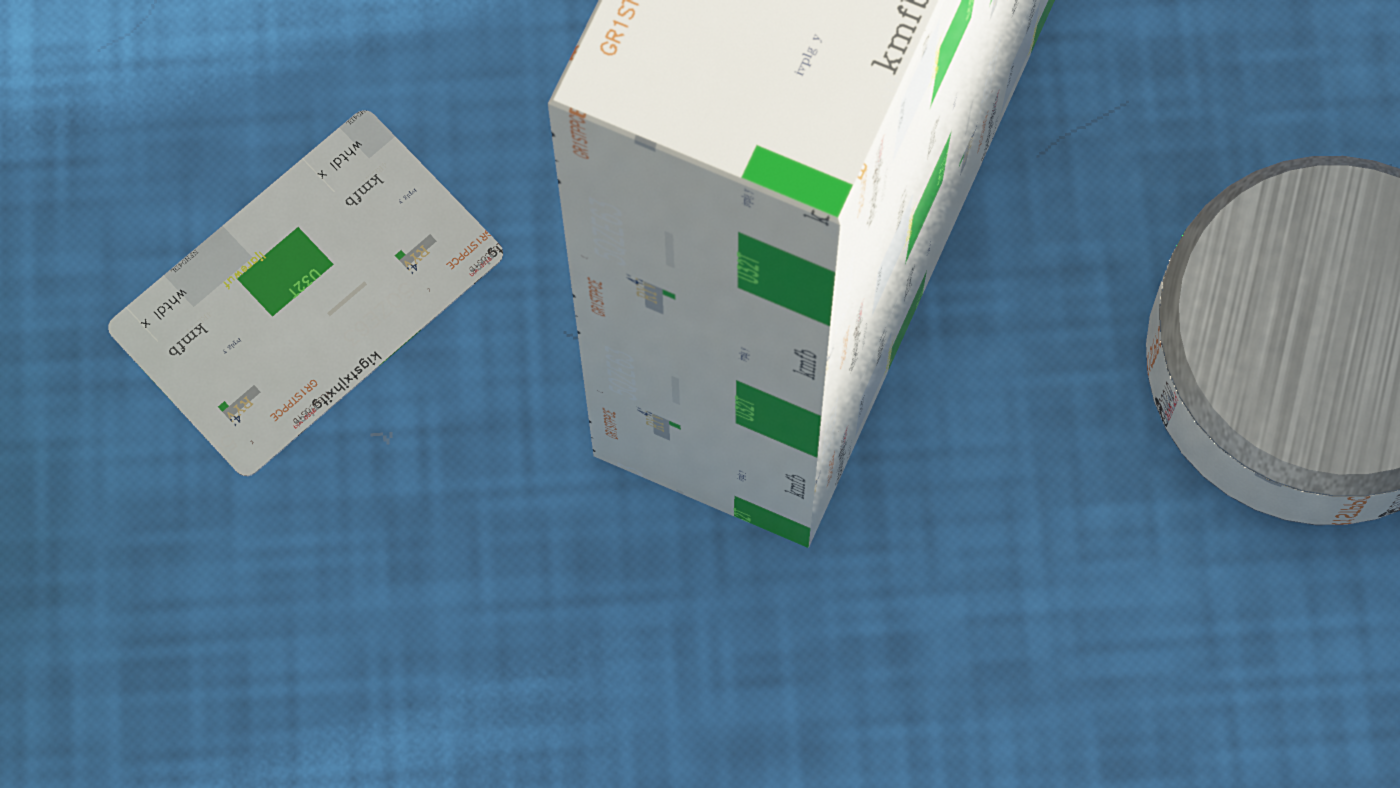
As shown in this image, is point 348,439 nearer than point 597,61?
No

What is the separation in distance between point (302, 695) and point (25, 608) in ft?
0.23

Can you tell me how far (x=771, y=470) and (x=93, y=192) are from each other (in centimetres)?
19.7

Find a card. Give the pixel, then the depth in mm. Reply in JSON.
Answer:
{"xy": [305, 292], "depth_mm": 834}

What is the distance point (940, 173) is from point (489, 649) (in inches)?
6.46

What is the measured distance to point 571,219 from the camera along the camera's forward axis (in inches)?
25.92

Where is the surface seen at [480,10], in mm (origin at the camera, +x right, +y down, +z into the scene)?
(-56, -97, 857)

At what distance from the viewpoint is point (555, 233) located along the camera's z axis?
83.9cm

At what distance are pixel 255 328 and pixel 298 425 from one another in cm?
2.7

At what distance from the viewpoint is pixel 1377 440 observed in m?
0.79

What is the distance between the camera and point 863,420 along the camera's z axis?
816mm

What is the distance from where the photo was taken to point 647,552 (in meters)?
0.81

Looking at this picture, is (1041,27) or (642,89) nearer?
(642,89)

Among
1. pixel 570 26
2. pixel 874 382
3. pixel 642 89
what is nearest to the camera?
pixel 642 89

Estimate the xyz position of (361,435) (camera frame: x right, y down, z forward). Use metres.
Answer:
(-0.083, 0.010, 0.823)

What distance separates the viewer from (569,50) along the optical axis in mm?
853

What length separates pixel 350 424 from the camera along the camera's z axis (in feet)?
2.70

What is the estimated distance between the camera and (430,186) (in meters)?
0.84
